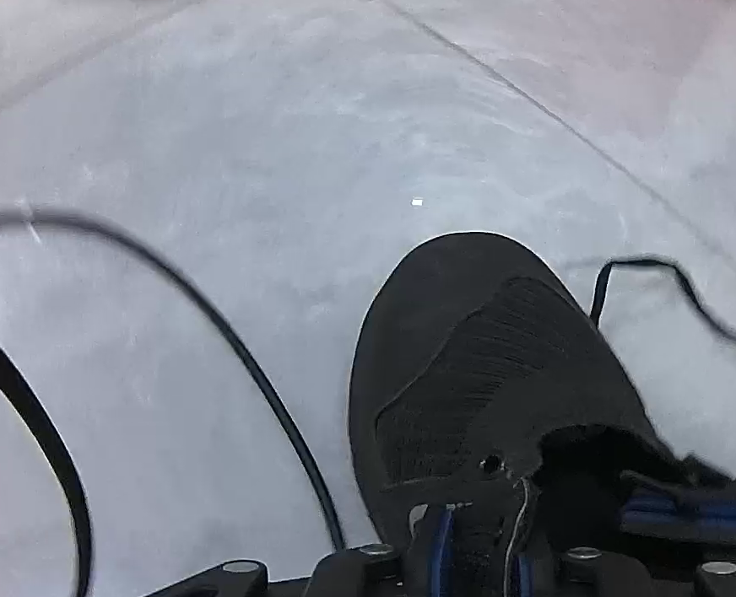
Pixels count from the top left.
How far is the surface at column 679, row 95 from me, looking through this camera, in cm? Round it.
roughly 42 centimeters
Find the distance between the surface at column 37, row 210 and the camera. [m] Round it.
roughly 0.25 meters
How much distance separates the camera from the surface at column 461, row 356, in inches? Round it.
roughly 7 inches
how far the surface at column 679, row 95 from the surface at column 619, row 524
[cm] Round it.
roughly 39 centimeters
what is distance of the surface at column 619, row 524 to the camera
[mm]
roughly 149 millimeters
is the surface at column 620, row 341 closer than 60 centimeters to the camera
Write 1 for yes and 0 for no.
1
